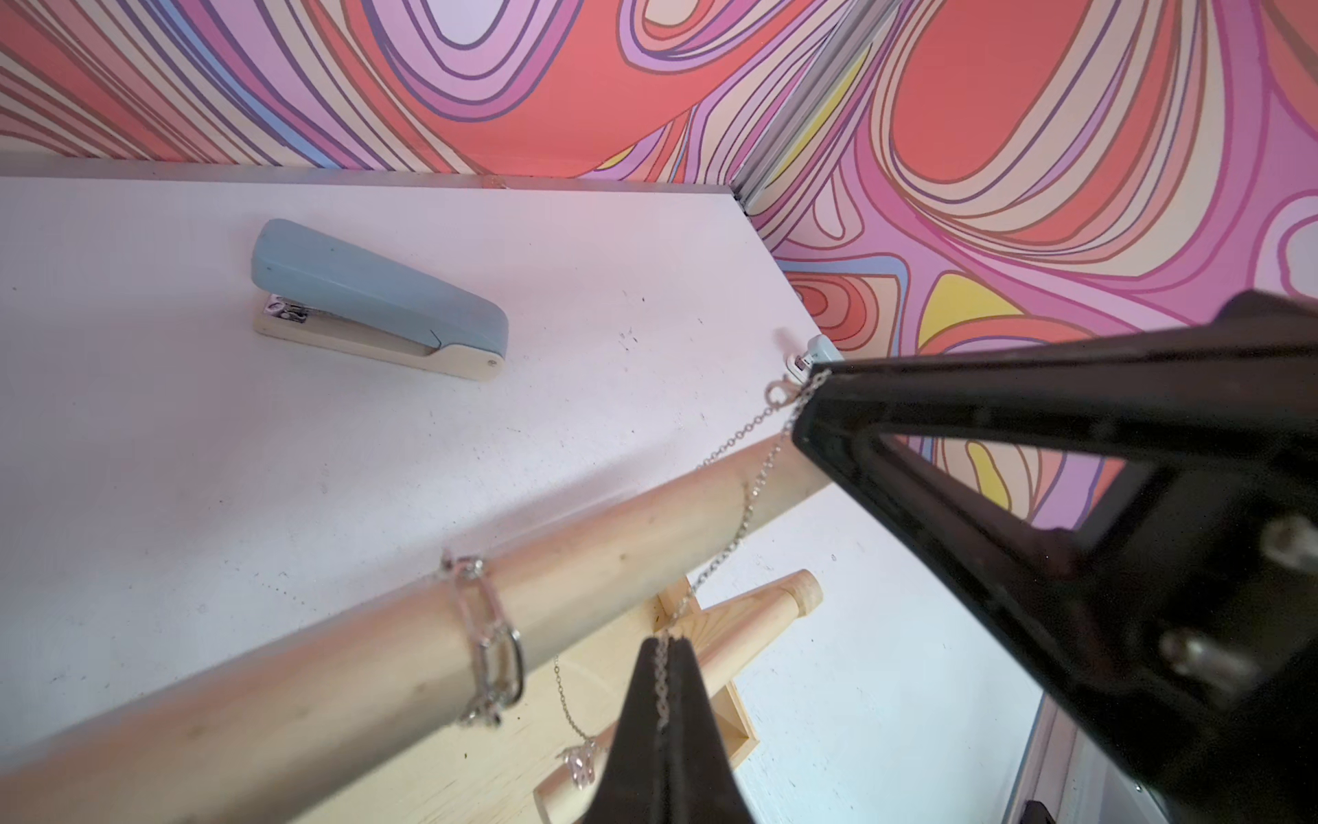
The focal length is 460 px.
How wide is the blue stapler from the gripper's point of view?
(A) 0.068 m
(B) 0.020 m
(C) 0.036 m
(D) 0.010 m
(A)

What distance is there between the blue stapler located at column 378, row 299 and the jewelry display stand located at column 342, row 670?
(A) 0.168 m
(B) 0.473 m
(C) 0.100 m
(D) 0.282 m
(D)

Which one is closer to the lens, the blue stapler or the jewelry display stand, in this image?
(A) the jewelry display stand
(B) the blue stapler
(A)

